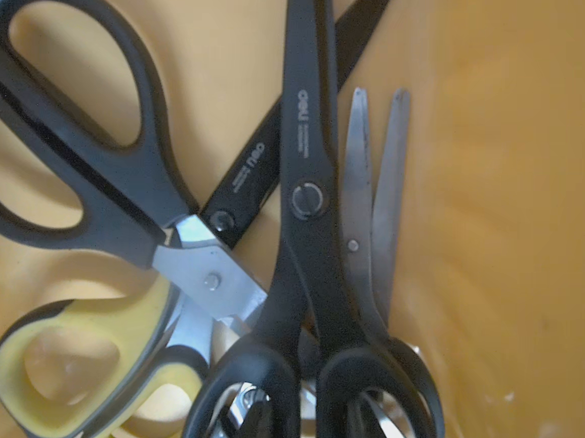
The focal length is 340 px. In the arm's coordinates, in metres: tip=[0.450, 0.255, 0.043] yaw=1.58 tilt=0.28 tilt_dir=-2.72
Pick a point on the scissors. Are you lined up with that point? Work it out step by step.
Scissors: at (125, 183)
Going straight down, the gripper lands at: (311, 409)
Offset right in the image ≈ -0.055 m
Offset up in the image ≈ 0.059 m
Image right, in the arm's axes = (cos(yaw), sin(yaw)) = (cos(1.58), sin(1.58)) = (-0.009, 1.000)
Image up, in the arm's axes = (-sin(yaw), cos(yaw)) = (-1.000, -0.009)
Move = offset right × image right + offset up × image up = -0.055 × (-0.009, 1.000) + 0.059 × (-1.000, -0.009) = (-0.059, -0.056) m
Target = tip + move = (0.450, 0.255) + (-0.059, -0.056) = (0.391, 0.199) m
Length of the move = √((-0.059)² + (-0.056)²) = 0.081 m
Lined up (within 0.02 m)? 0.081 ≥ 0.02, so no
